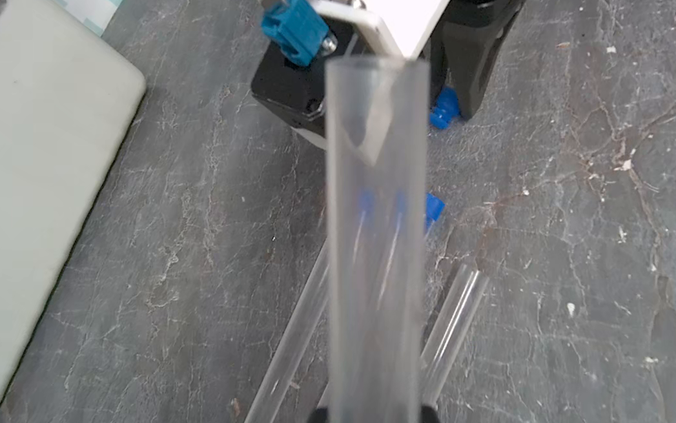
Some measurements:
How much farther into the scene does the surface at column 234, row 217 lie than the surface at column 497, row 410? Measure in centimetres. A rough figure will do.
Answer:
11
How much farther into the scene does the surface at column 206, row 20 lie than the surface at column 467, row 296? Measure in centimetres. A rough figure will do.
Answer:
18
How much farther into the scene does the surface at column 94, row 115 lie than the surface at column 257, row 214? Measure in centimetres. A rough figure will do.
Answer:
6
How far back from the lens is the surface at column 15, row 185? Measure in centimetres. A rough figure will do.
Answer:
31
